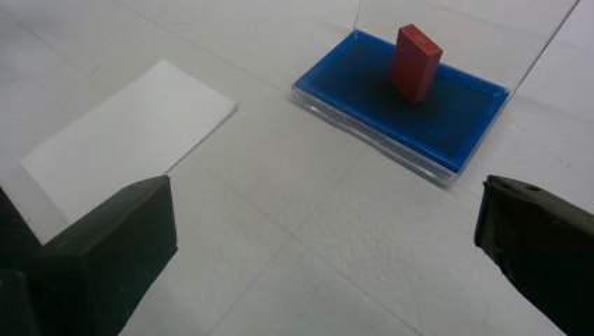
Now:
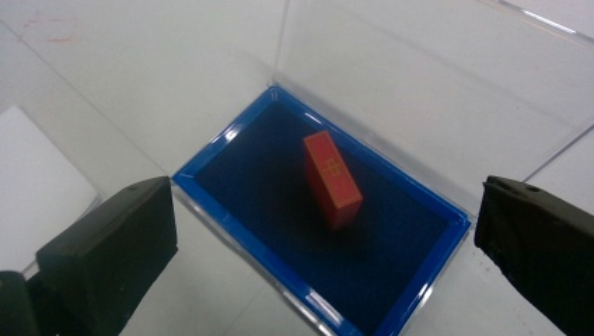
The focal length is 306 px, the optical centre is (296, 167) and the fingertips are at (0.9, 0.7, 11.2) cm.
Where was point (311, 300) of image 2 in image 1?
[406, 139]
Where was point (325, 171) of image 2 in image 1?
[416, 40]
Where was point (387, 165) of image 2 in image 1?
[443, 67]
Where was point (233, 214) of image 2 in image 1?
[341, 99]
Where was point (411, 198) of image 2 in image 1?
[463, 85]
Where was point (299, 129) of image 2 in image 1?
[377, 54]
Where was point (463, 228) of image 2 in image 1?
[502, 97]
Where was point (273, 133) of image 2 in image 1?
[360, 57]
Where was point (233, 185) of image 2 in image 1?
[337, 84]
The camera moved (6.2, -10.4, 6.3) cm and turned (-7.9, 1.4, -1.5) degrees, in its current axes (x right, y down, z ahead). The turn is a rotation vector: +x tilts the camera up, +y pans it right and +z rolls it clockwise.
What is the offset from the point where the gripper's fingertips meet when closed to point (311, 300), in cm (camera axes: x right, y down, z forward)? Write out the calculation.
In image 1: (406, 139)
Lens distortion: small
With the camera's turn undone = (406, 139) rotated by (7.9, -1.4, 1.5) degrees = (401, 99)
Shift in y = 99 - 300 = -201 px
Pixels from centre = 99 - 167 = -68 px
Depth = (focal length · move down - pixels from centre · move ahead) / shift = (306 · (-10.4) - (-68) · 6.3) / (-201) = (-3182.4 - (-428.4)) / (-201) = -2754 / (-201) = 13.7 cm
Right of the camera = (x - centre x) · depth / focal length = (311 - 296) · 13.7 / 306 = 0.7 cm
Down from the camera = (y - centre y) · depth / focal length = (300 - 167) · 13.7 / 306 = 6.0 cm
Offset = (right, down, depth) - fingertips = (0.7, 6.0, 13.7) - (0.9, 0.7, 11.2) = (-0.2, 5.3, 2.5) cm
Would closing now pinch that exact spot? no
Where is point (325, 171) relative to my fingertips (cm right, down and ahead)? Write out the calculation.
In image 1: (416, 40)
Lens distortion: small
With the camera's turn undone = (416, 40) rotated by (7.9, -1.4, 1.5) degrees = (420, -8)
Shift in y = -8 - 171 = -179 px
Pixels from centre = -8 - 167 = -175 px
Depth = (focal length · move down - pixels from centre · move ahead) / shift = (306 · (-10.4) - (-175) · 6.3) / (-179) = (-3182.4 - (-1102.5)) / (-179) = -2079.9 / (-179) = 11.6 cm
Right of the camera = (x - centre x) · depth / focal length = (325 - 296) · 11.6 / 306 = 1.1 cm
Down from the camera = (y - centre y) · depth / focal length = (171 - 167) · 11.6 / 306 = 0.2 cm
Offset = (right, down, depth) - fingertips = (1.1, 0.2, 11.6) - (0.9, 0.7, 11.2) = (0.2, -0.5, 0.4) cm
Would closing now pinch that exact spot? maybe
